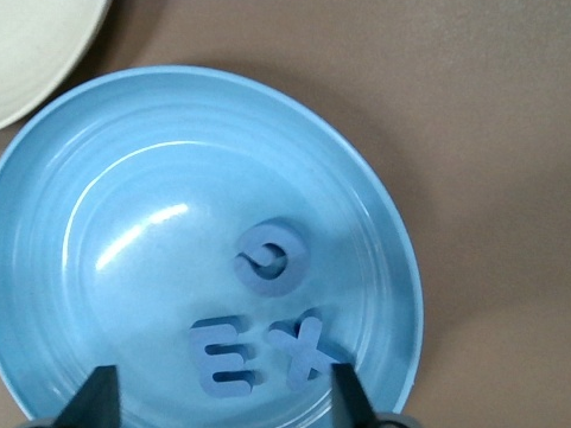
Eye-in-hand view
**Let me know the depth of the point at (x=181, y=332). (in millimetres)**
Looking through the camera, the point at (x=181, y=332) is about 218 millimetres away.

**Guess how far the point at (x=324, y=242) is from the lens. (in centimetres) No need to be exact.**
The distance from the camera to the point at (x=324, y=242) is 20 centimetres.

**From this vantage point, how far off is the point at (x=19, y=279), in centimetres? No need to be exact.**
The estimated depth of the point at (x=19, y=279) from the camera is 20 centimetres.

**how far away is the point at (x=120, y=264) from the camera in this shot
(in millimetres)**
The estimated depth of the point at (x=120, y=264) from the camera is 214 millimetres.

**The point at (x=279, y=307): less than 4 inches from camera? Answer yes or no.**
no

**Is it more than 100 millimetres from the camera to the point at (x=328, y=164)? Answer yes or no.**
yes

